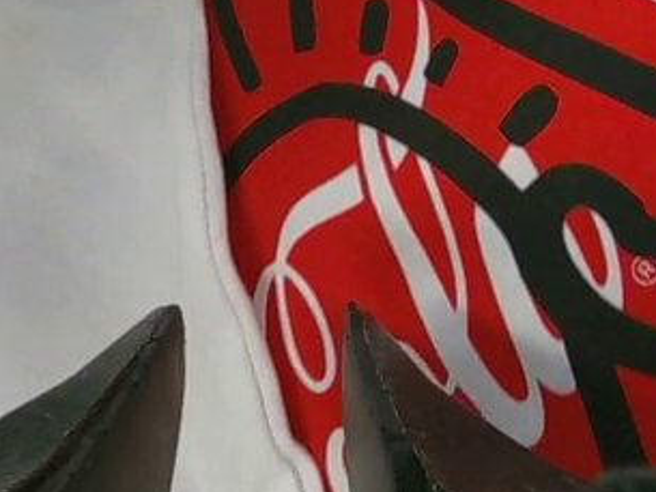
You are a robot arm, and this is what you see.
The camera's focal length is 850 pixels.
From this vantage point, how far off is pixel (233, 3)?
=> approx. 18.8 centimetres
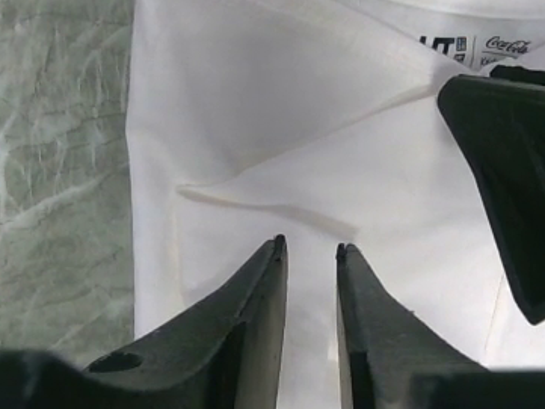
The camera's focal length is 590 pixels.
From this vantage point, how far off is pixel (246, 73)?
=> approx. 17.3 centimetres
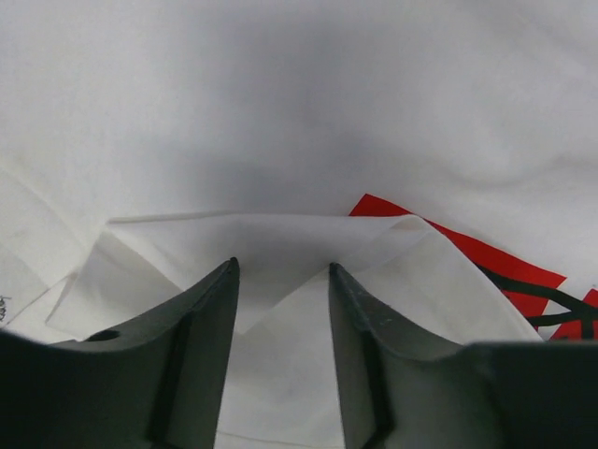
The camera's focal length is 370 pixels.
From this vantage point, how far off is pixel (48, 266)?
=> approx. 15.1 centimetres
